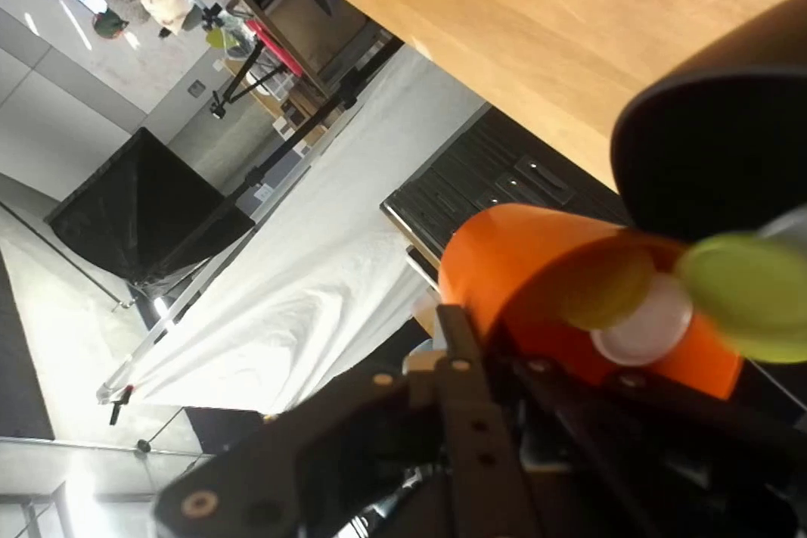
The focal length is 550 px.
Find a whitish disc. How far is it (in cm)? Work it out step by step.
Position in the image: (646, 325)
Edges: (633, 311), (669, 352)
Size in pixels = √((669 − 633)² + (352 − 311)²) = 55 px
Physical size ≈ 1.5 cm
Depth = focal length × physical size ÷ size in pixels = 550 × 1.5 ÷ 55 = 15.0 cm
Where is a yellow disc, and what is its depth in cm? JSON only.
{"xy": [607, 292], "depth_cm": 15.9}
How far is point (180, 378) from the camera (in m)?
2.398
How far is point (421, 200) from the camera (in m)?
1.863
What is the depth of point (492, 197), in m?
1.731
